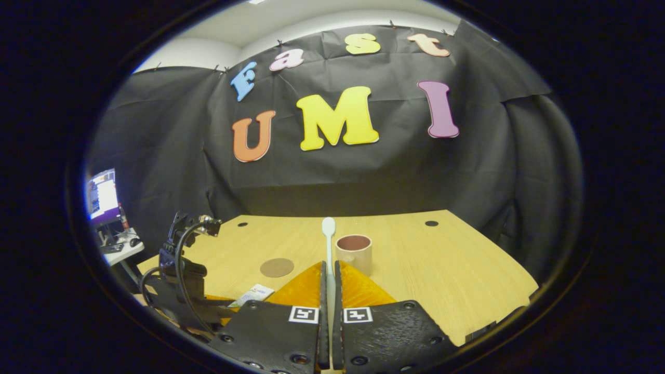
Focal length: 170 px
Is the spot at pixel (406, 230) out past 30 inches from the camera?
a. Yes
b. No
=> b. No
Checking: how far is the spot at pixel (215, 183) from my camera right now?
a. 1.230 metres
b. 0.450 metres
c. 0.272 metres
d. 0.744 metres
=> d. 0.744 metres
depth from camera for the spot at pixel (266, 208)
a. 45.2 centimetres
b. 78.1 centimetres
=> b. 78.1 centimetres
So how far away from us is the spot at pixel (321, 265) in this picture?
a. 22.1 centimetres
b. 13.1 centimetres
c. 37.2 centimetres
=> b. 13.1 centimetres
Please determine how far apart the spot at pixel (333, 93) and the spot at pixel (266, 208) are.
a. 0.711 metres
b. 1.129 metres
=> a. 0.711 metres
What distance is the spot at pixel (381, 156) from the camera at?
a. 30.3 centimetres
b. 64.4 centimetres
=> b. 64.4 centimetres
